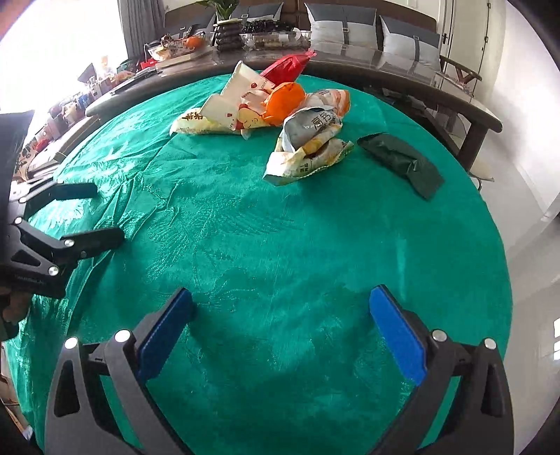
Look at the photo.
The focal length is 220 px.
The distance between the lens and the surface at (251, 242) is 132 mm.
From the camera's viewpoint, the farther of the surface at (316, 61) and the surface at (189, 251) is the surface at (316, 61).
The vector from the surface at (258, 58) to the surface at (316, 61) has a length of 138 mm.
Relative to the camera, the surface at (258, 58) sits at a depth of 379 mm.
